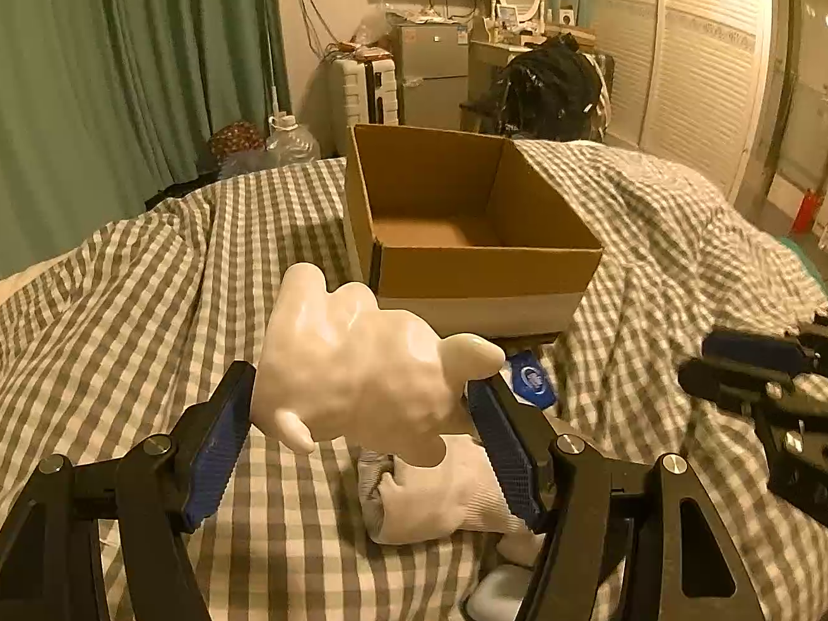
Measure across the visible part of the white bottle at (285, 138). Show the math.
Physical size ~ 19.9 cm
Opposite edges: (266, 142), (312, 135)
Size in pixels = sqrt((312 - 266)**2 + (142 - 135)**2) = 47 px
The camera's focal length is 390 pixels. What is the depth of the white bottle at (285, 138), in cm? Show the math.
Distance from the camera = focal length * physical size / size in pixels = 390 * 19.9 / 47 = 165.1 cm
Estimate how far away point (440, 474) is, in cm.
18.8
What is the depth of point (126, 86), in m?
1.615
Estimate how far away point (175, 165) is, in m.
2.043
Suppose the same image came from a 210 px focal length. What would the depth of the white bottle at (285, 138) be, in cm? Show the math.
Distance from the camera = focal length * physical size / size in pixels = 210 * 19.9 / 47 = 88.9 cm
